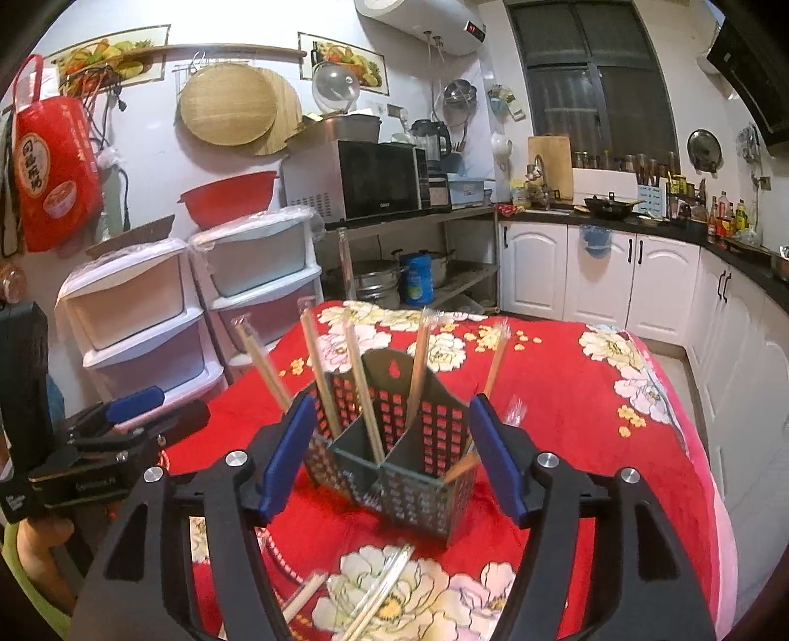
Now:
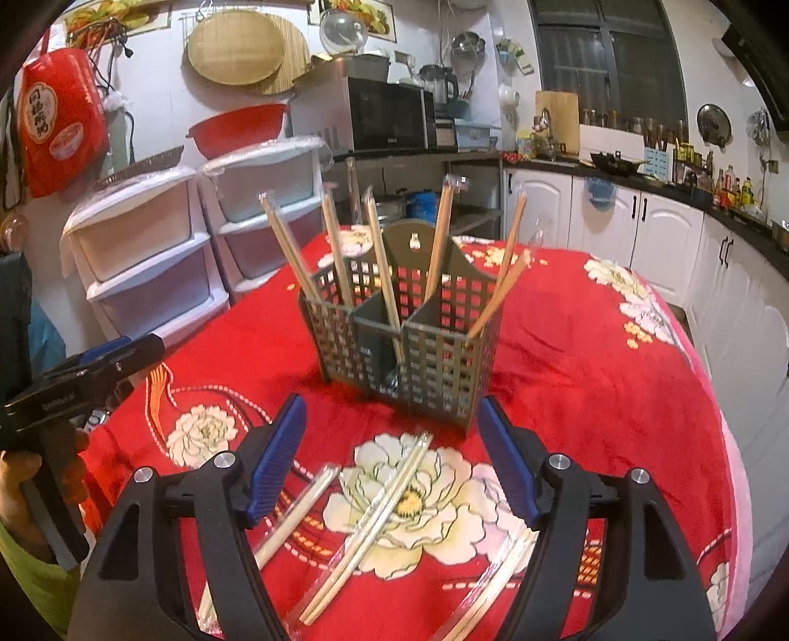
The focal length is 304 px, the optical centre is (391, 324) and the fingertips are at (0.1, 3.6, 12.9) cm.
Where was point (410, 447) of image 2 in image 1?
[392, 558]
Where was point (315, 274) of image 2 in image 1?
[297, 396]
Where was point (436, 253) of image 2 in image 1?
[415, 383]
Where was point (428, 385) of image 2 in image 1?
[409, 507]
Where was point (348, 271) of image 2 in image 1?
[331, 386]
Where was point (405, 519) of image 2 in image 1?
[385, 622]
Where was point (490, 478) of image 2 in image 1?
[467, 587]
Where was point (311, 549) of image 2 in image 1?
out of view
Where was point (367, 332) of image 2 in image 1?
[348, 461]
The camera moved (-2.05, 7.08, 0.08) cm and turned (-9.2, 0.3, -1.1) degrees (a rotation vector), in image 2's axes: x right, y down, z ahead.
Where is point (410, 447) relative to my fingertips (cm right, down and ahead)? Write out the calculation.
Match in image 1: (392, 558)
Lens distortion: too large to triangulate
Depth by eye ≈ 24.7 cm
Right of the camera ≈ 1.7 cm
Down from the camera ≈ 10.7 cm
Offset = (right, down, depth) - fingertips = (1.7, 10.7, 24.7) - (0.1, 3.6, 12.9) = (1.6, 7.1, 11.8) cm
Between the fingers? no
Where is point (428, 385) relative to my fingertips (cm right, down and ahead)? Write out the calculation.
Match in image 1: (409, 507)
Lens distortion: too large to triangulate
Depth by eye ≈ 25.1 cm
Right of the camera = (x - centre x) × depth / focal length = (428 - 391) × 25.1 / 304 = 3.1 cm
Down from the camera = (y - centre y) × depth / focal length = (385 - 324) × 25.1 / 304 = 5.0 cm
Offset = (right, down, depth) - fingertips = (3.1, 5.0, 25.1) - (0.1, 3.6, 12.9) = (3.0, 1.4, 12.2) cm
Between the fingers? no
